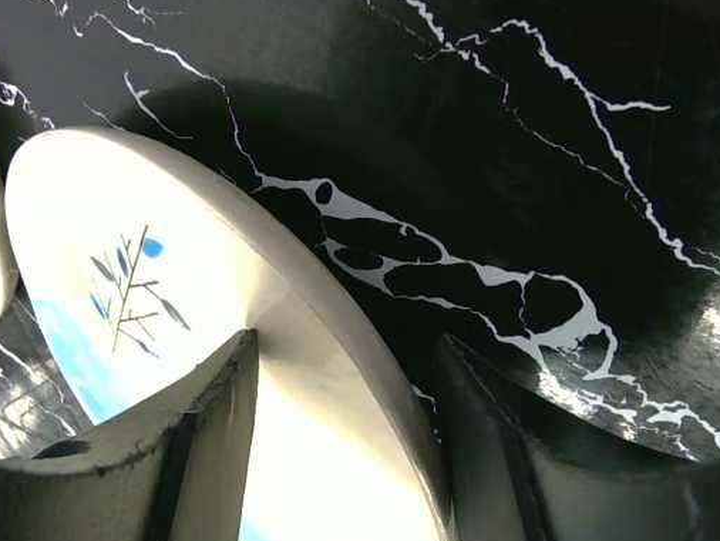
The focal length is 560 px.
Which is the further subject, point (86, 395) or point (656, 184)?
point (86, 395)

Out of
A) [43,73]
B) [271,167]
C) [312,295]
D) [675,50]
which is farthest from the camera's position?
[43,73]

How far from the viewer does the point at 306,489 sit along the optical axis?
0.197 metres

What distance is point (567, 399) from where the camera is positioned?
0.139 m

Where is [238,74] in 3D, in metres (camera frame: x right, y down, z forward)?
(-0.031, -0.049, 0.140)

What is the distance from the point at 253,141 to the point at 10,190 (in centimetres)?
9.3

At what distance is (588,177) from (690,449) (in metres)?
0.071

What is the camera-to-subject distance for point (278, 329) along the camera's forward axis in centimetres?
15.0

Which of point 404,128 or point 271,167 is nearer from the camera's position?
point 404,128

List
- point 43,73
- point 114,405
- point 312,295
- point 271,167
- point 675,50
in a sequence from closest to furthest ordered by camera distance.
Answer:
1. point 675,50
2. point 312,295
3. point 271,167
4. point 43,73
5. point 114,405

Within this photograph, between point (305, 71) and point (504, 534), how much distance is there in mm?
104

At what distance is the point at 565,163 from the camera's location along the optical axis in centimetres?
11.1

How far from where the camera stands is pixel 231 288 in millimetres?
154

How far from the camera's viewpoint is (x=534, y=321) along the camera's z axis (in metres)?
0.133

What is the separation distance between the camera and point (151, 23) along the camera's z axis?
0.146 metres

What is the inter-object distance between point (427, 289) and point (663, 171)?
0.201 feet

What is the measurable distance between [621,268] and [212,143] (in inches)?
4.32

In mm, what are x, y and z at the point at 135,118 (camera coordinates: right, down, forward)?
(-68, -46, 167)

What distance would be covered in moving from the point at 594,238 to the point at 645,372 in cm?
3.5

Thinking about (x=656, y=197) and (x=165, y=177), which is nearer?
(x=656, y=197)

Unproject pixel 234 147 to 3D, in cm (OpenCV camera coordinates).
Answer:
(-3.5, -3.4, 15.3)

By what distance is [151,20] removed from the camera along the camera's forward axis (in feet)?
0.477

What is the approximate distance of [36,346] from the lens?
0.981ft
